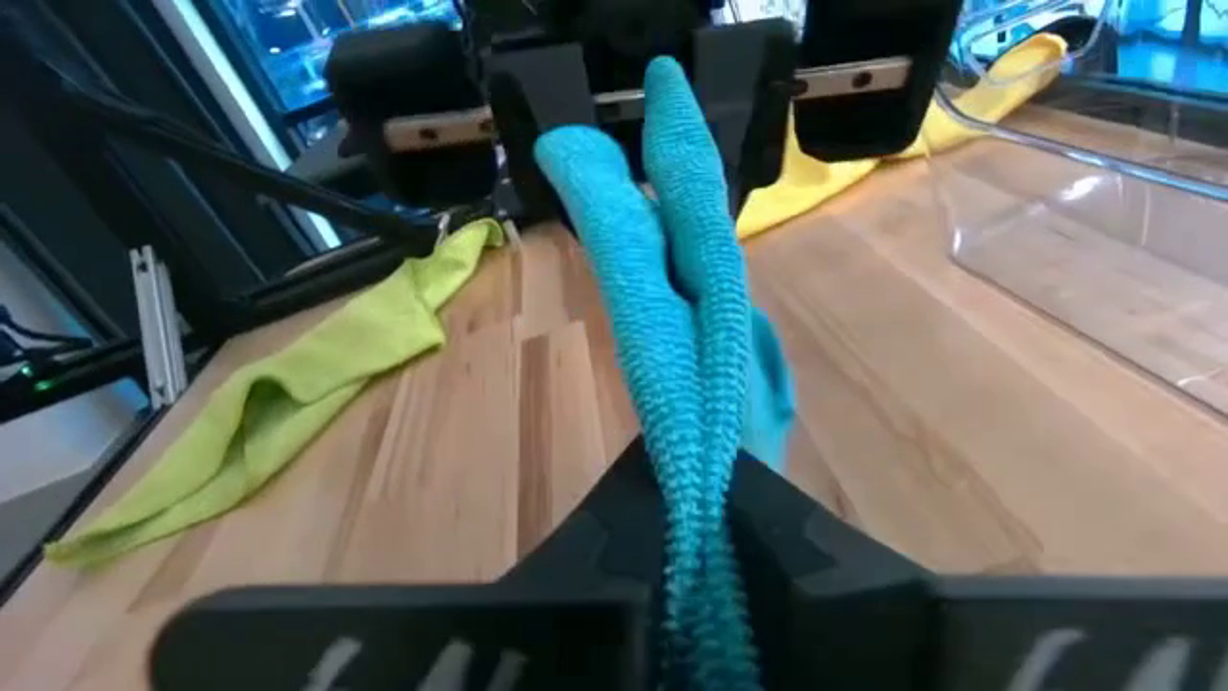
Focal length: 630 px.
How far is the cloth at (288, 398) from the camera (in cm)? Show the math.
True span ≈ 37.6 cm
Opposite edges: (80, 565), (499, 229)
Apparent span = √((499 - 80)² + (565 - 229)²) = 537 px
Depth = focal length · true span / apparent span = 630 · 37.6 / 537 = 44.1 cm
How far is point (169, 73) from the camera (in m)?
2.64
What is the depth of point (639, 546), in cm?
6.5
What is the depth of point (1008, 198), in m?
0.36
